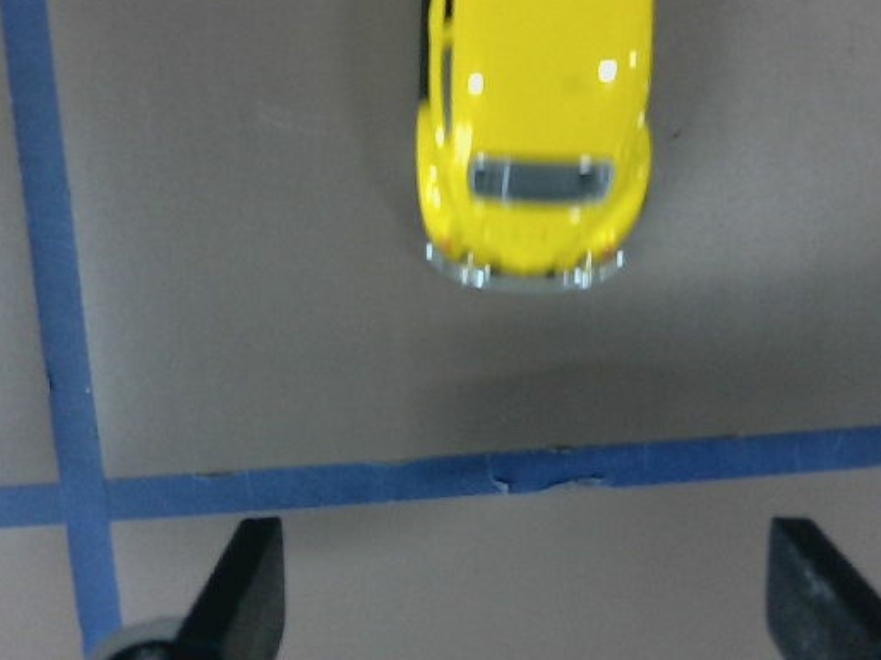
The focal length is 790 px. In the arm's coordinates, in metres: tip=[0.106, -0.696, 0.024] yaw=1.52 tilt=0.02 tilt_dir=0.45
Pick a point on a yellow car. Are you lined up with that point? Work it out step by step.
Yellow car: at (535, 60)
Spot straight below the gripper: (512, 490)
Offset right in the picture ≈ 0.002 m
Offset up in the picture ≈ 0.092 m
Picture right, in the arm's axes = (cos(yaw), sin(yaw)) = (cos(1.52), sin(1.52)) = (0.051, 0.999)
Picture up, in the arm's axes = (-sin(yaw), cos(yaw)) = (-0.999, 0.051)
Move = offset right × picture right + offset up × picture up = 0.002 × (0.051, 0.999) + 0.092 × (-0.999, 0.051) = (-0.092, 0.007) m
Goal = tip + move = (0.106, -0.696) + (-0.092, 0.007) = (0.014, -0.689) m
Distance to move = √((-0.092)² + 0.007²) = 0.092 m
Lined up (within 0.02 m)? 0.092 ≥ 0.02, so no
